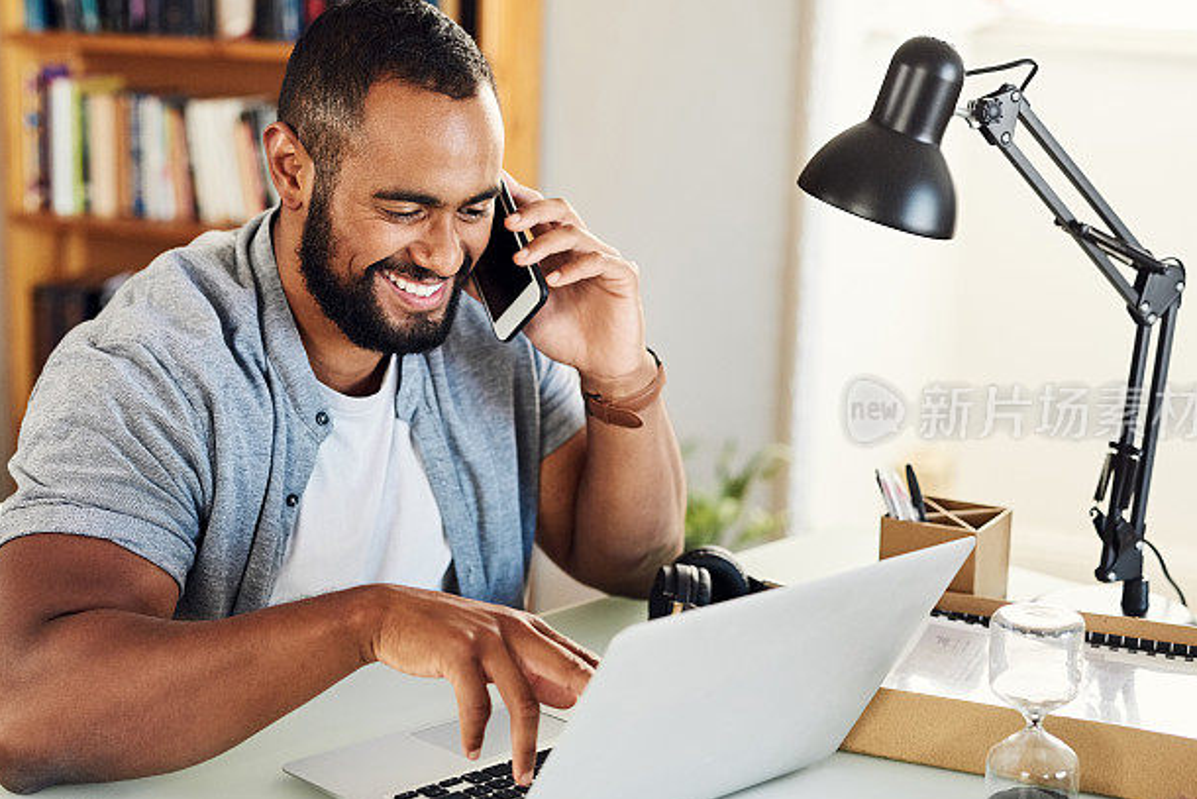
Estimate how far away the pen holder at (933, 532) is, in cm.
150.8
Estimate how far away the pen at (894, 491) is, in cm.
151.8
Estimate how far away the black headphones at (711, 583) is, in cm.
143.8
